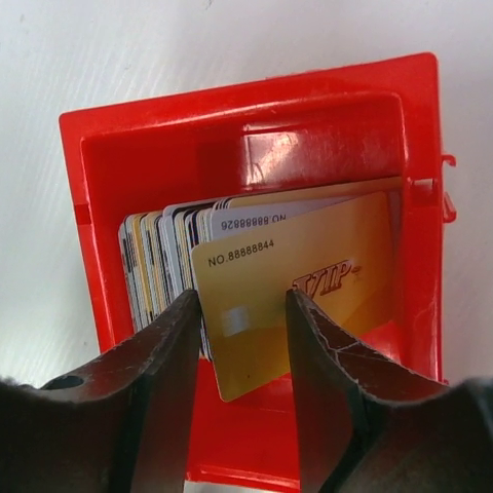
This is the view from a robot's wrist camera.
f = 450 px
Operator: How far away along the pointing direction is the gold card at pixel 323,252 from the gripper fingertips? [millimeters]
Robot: 11 millimeters.
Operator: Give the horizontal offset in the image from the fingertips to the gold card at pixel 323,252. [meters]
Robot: Right 0.027 meters.
